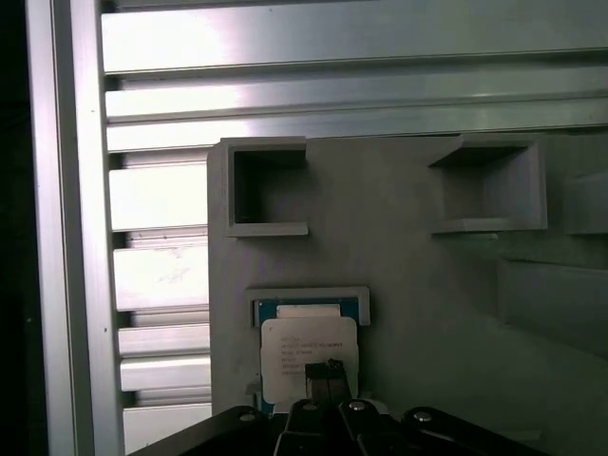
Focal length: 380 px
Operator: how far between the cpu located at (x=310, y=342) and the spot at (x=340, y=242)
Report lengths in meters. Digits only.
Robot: 0.049
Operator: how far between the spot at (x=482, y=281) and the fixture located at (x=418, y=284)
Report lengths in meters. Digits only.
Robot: 0.032
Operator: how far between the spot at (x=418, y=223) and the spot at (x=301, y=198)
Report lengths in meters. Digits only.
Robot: 0.059
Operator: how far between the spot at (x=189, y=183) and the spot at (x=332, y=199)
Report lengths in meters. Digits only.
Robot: 0.073
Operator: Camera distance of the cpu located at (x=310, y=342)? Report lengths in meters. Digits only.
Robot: 0.167
